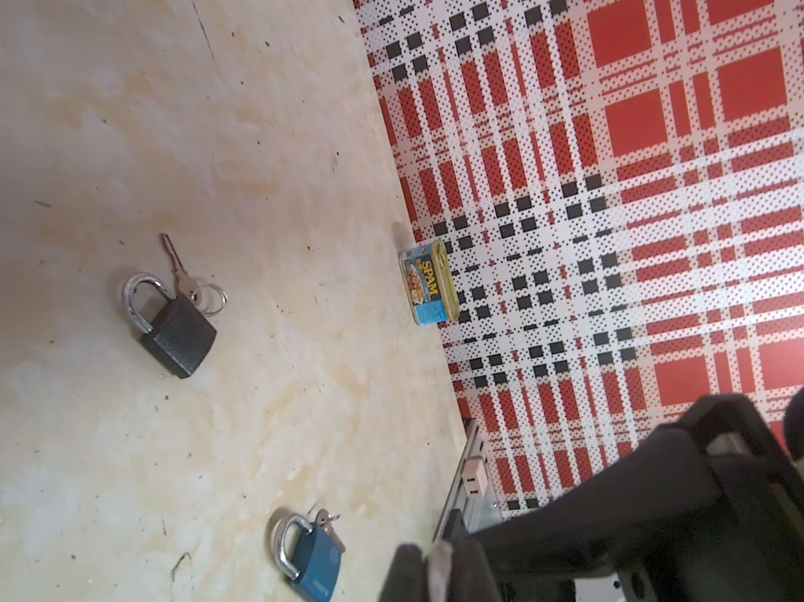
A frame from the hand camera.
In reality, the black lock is 3 cm wide.
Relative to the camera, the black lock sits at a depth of 23 cm.
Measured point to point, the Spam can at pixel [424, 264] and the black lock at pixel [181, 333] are 37 cm apart.
